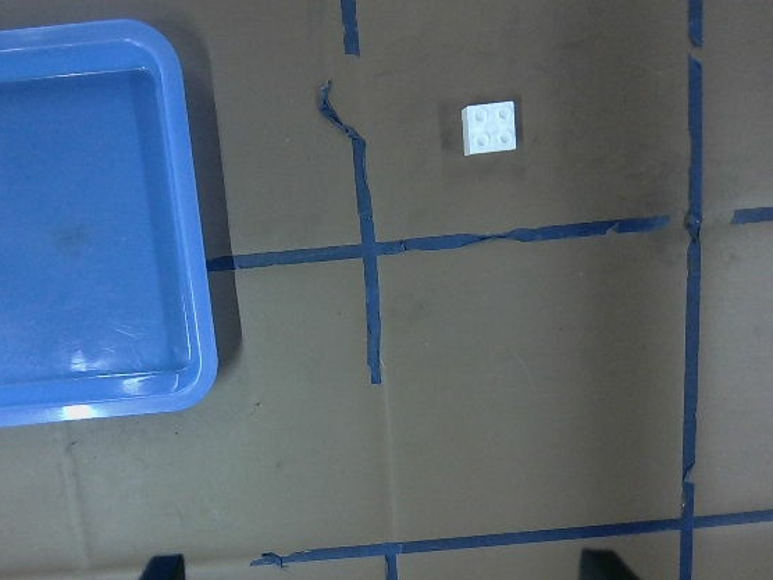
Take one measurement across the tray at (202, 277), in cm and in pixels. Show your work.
Actual size ≈ 26.6 cm
Opposite edges: (16, 31), (52, 422)
Size in pixels = √((52 - 16)² + (422 - 31)²) = 393 px
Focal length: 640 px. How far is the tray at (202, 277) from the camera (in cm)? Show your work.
Depth = focal length × actual size / size in pixels = 640 × 26.6 / 393 = 43.3 cm
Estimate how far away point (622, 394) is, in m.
0.496
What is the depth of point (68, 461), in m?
0.505
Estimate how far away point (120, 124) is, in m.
0.456
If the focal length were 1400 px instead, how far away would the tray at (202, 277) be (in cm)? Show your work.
Depth = focal length × actual size / size in pixels = 1400 × 26.6 / 393 = 94.8 cm
